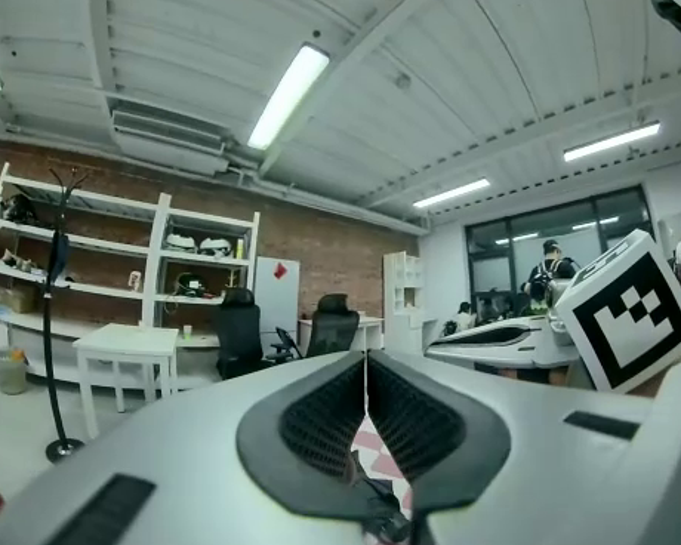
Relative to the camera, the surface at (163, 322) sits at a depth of 2.3 m.
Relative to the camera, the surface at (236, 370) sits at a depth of 1.8 m.
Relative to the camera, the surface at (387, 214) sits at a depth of 4.8 m.
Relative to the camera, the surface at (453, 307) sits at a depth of 4.4 m.
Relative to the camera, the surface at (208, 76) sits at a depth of 1.4 m.
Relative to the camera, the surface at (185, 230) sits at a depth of 2.6 m.
